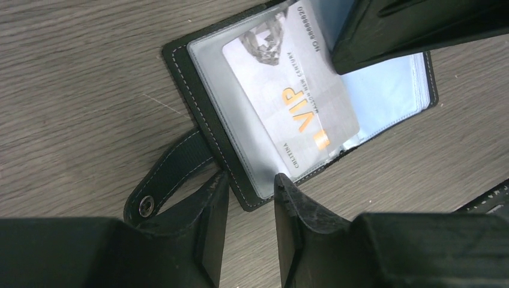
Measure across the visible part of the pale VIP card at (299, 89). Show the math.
Actual size ≈ 8.5 cm
Endpoints: (263, 23), (333, 151)
Size in pixels = √((333 - 263)² + (151 - 23)²) = 146 px
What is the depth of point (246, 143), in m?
0.143
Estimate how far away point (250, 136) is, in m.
0.142
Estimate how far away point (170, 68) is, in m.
0.126
